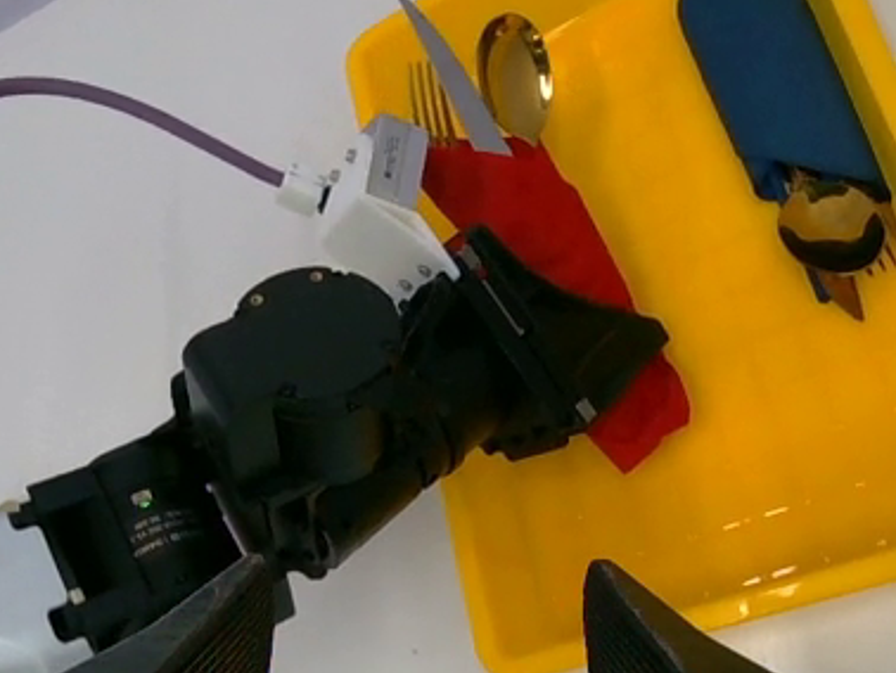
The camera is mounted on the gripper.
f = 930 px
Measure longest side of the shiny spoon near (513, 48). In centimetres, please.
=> 5.7 centimetres.
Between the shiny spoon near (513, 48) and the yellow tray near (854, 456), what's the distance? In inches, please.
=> 9.7 inches.
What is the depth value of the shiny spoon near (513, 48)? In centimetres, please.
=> 43.7 centimetres.
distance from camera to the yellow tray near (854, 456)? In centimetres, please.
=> 41.4 centimetres.
